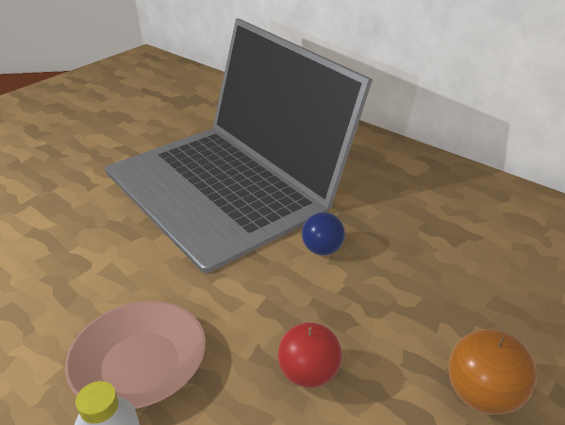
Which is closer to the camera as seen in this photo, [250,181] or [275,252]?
[275,252]

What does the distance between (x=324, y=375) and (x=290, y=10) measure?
0.715m

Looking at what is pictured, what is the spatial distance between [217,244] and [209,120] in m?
0.376

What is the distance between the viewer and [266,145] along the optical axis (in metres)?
0.889

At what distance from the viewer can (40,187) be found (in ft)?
2.878

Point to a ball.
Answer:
(323, 233)

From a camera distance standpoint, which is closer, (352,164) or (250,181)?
(250,181)

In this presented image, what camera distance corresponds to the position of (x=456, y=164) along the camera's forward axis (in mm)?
905

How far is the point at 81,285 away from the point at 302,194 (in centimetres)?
32.9

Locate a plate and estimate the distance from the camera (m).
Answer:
[138,351], 0.608 m

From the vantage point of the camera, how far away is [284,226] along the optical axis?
766 millimetres

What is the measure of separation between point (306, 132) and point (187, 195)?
19.9cm

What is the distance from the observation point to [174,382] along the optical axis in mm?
566

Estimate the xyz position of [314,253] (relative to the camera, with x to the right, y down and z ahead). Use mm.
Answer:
(42, 54, 725)

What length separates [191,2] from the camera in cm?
118.8

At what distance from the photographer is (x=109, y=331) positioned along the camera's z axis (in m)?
0.622

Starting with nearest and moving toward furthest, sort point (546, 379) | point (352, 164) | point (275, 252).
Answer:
point (546, 379) → point (275, 252) → point (352, 164)

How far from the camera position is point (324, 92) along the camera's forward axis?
78.2cm

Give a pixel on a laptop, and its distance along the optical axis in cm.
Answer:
[252, 152], 91.8 cm

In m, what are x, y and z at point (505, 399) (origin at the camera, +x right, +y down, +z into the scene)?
(0.203, 0.170, 0.497)
